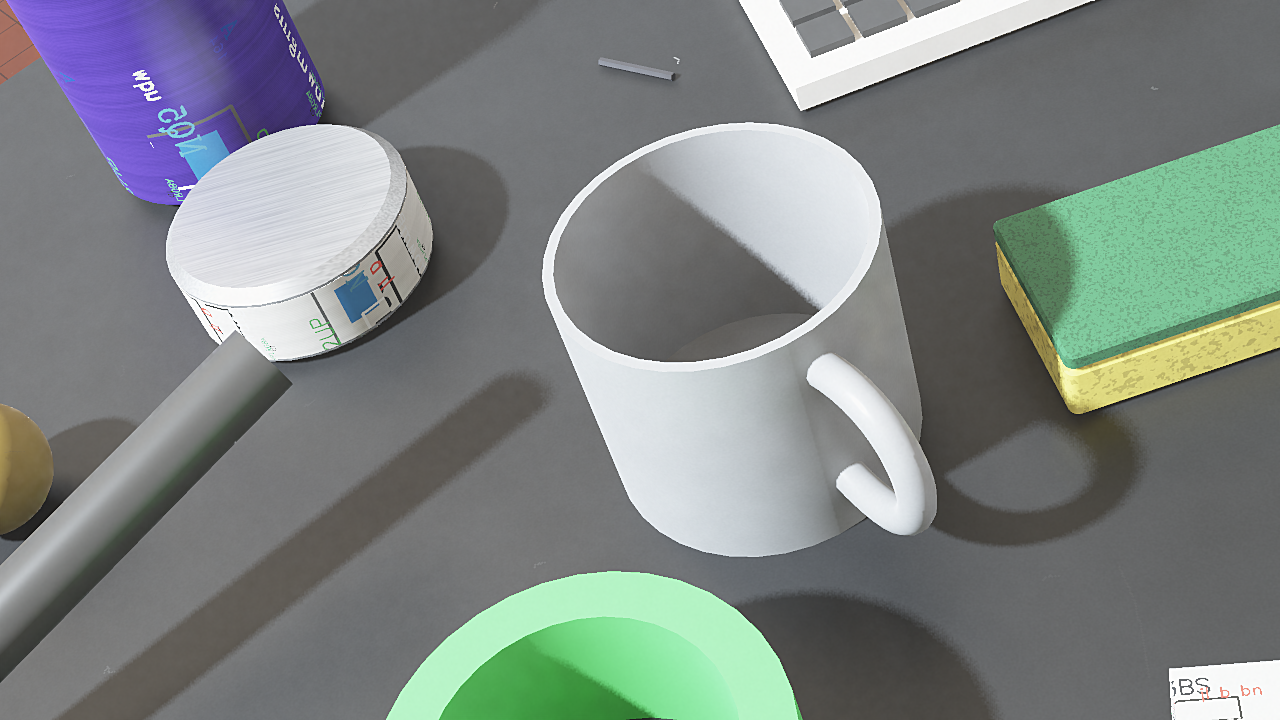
Depth estimate for the mug at pixel [725, 286], please. Report lengths in cm. Leave out the unit.
Answer: 53.3
distance camera the can at pixel [301, 240]
Report lengths in cm. Leave out the unit.
Answer: 57.2
Distance of the spot at [1077, 295] from the lens (cm)? Leave out the unit.
Answer: 48.7
In this picture, how far from the camera is the spot at [775, 129] (cm)? Leave out the unit.
Answer: 48.3
Estimate how far from the lens the spot at [141, 60] is. Report lengths in cm. Leave out the unit.
Answer: 60.1
Please report the distance between the lens and the spot at [703, 608]. Report lengths in cm. Leave out the unit.
Answer: 42.3
